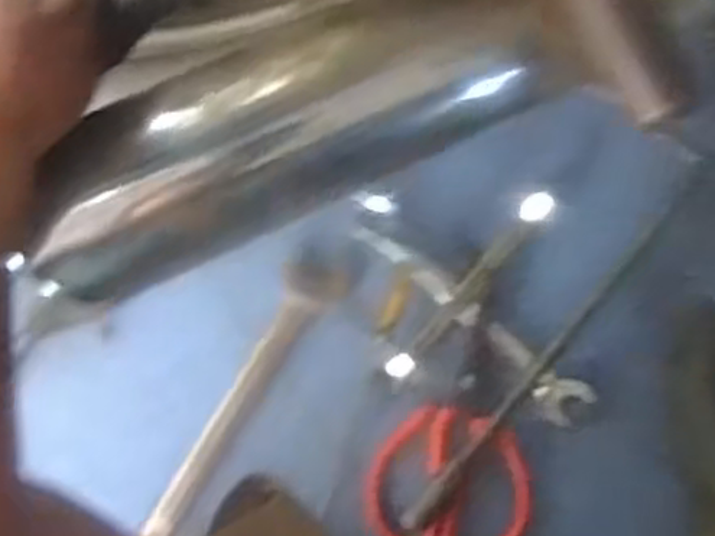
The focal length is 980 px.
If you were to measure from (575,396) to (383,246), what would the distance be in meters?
0.16

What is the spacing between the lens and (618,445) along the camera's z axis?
0.65 meters

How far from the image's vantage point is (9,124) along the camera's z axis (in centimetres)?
32.8

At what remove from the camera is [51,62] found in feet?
1.13

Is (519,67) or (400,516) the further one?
(400,516)

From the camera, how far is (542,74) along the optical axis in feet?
1.31

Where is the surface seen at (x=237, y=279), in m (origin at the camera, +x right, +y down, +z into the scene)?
(-0.086, 0.008, 0.698)

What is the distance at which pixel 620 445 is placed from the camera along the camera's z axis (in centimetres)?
64.7

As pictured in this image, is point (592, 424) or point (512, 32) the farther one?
point (592, 424)

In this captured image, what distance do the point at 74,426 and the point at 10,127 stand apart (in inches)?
16.09

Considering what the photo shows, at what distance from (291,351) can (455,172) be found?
0.546ft

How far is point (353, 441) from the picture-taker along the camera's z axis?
2.185 feet

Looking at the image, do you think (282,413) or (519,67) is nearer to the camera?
(519,67)

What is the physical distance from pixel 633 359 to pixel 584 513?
107 millimetres

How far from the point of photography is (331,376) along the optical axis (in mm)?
669

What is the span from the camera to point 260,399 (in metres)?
0.67

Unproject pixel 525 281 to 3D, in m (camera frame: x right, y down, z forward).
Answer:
(0.118, 0.009, 0.693)

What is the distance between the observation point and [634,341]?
648mm

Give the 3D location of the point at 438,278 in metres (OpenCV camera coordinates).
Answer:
(0.055, 0.007, 0.668)

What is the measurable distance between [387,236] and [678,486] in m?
0.25

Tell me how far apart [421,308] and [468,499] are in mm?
130
